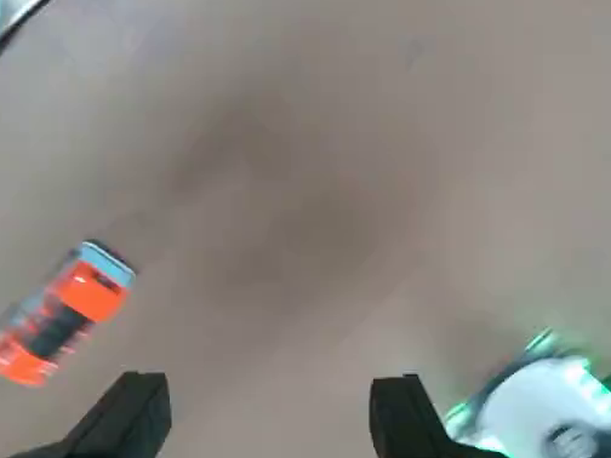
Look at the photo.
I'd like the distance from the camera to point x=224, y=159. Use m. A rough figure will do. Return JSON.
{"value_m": 0.40}
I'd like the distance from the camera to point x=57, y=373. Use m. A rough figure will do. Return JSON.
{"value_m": 0.43}
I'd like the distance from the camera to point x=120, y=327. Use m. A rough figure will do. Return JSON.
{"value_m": 0.43}
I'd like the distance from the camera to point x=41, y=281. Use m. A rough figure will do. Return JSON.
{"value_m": 0.40}
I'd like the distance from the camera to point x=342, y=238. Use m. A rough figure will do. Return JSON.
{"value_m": 0.47}
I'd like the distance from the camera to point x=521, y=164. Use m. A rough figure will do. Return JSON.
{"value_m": 0.50}
